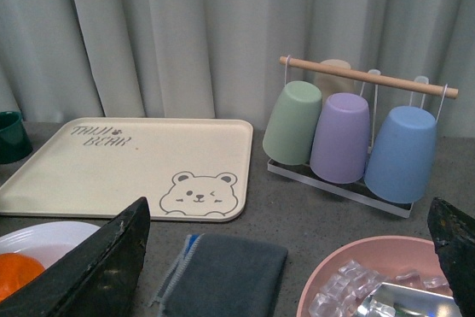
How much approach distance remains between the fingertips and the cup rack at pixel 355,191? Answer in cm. 31.4 cm
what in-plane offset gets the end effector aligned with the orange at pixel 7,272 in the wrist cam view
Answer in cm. 26.2 cm to the left and 23.0 cm down
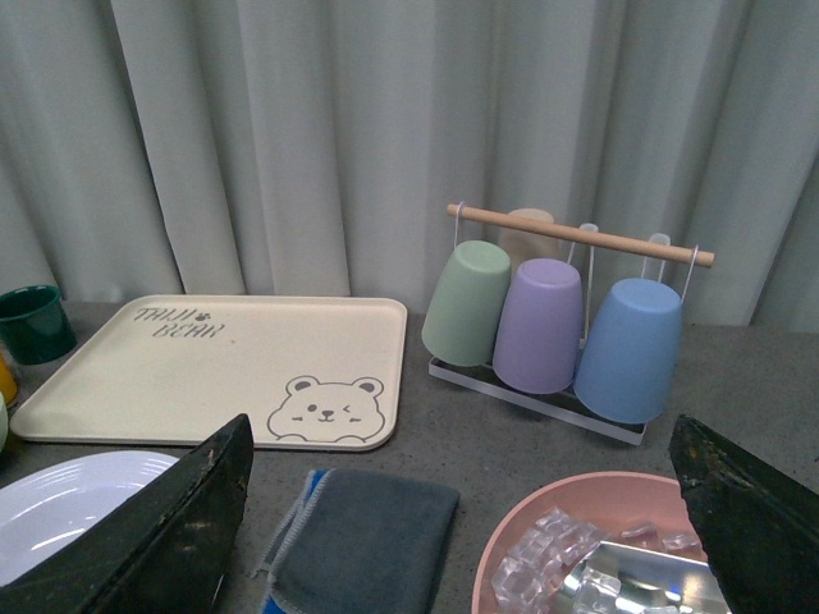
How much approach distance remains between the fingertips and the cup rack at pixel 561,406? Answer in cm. 31.5 cm
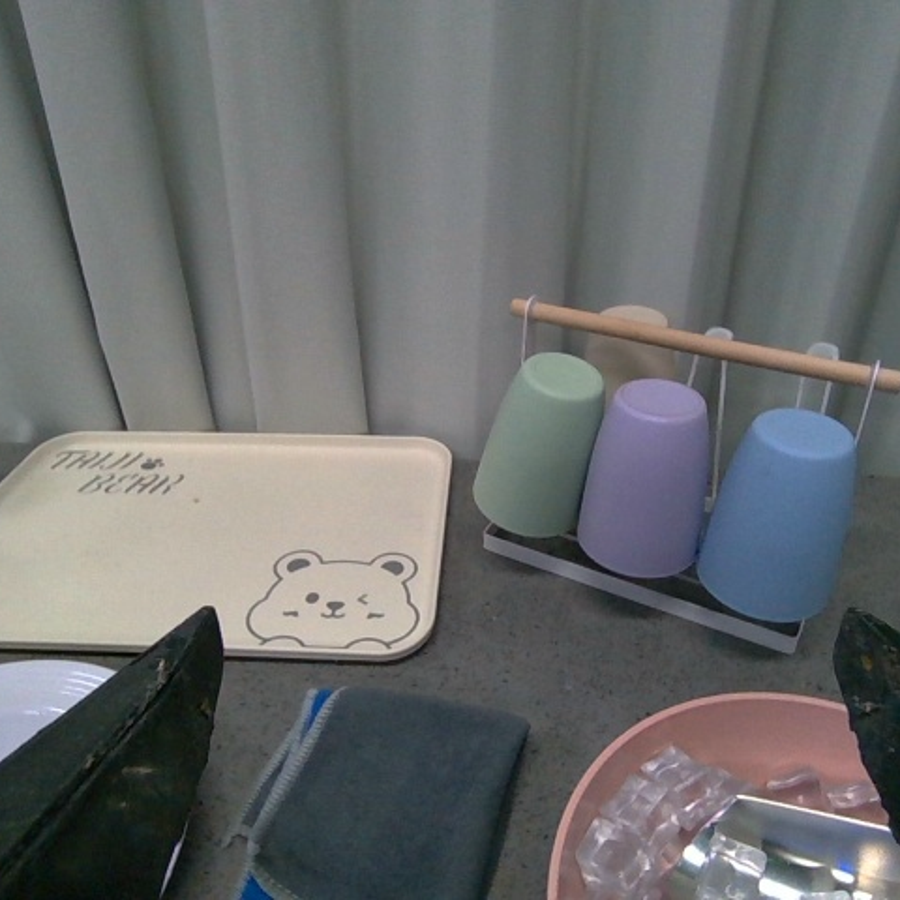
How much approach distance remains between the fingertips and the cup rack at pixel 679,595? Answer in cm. 31.5 cm
